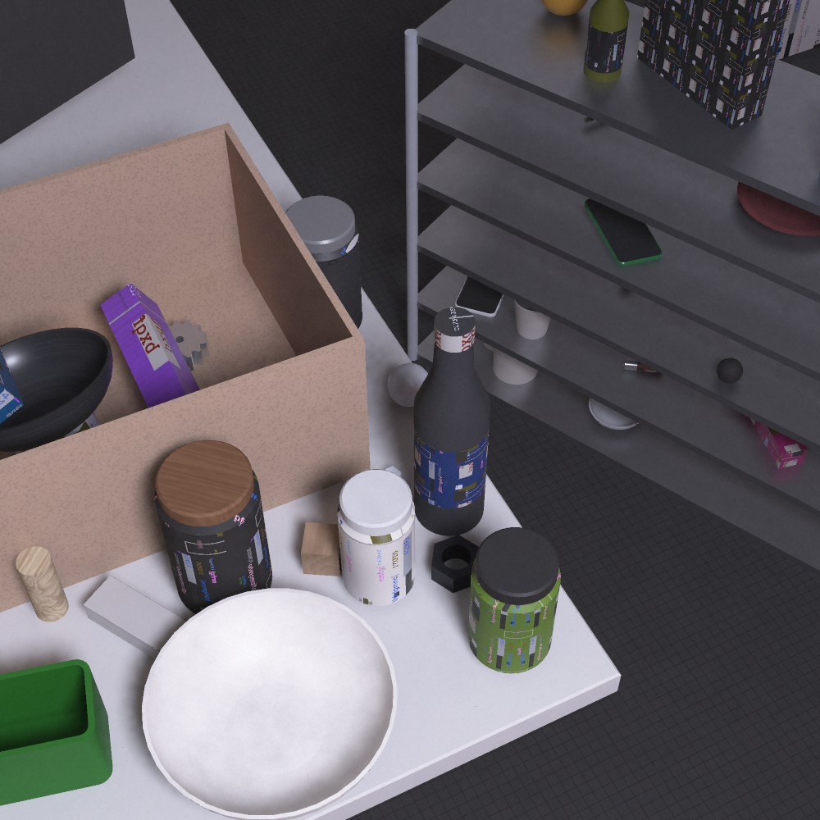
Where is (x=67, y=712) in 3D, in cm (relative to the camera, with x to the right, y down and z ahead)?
(-26.2, 23.1, 101.9)

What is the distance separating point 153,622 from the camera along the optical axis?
3.448 ft

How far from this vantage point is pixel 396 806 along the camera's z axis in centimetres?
193.8

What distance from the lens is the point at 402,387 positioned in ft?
3.912

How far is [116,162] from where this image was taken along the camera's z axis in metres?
1.184

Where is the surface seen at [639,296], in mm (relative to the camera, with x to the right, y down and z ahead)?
(377, -187, 2191)

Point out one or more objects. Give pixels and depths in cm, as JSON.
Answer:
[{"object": "block", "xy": [132, 616], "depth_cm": 105.5}, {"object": "bowl", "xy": [53, 383], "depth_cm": 113.1}]

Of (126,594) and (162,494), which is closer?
(162,494)

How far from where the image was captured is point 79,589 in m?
1.096

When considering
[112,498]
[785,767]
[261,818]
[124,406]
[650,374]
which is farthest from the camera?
[650,374]

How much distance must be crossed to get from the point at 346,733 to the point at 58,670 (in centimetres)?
21.8

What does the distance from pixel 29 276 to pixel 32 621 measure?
0.335 metres

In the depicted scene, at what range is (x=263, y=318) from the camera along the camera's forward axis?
1.289 m

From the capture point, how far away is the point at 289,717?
101.8 centimetres

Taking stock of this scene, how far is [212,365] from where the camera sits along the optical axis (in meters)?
1.250

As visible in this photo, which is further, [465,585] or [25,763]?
[465,585]

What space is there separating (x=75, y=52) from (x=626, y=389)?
1181mm

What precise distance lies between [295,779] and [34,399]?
0.391m
